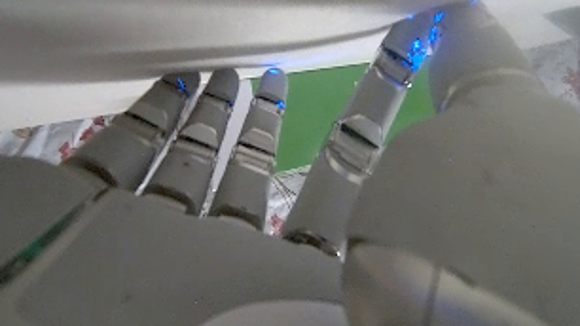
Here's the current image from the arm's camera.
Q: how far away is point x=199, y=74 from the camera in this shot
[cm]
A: 17.4 cm.
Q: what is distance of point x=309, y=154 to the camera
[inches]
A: 11.0 in.
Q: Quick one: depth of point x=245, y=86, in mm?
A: 258 mm.
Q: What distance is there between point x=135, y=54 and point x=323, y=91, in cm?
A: 16.9 cm.
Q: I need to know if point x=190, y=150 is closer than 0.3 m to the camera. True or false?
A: True.
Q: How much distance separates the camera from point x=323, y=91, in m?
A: 0.283 m.
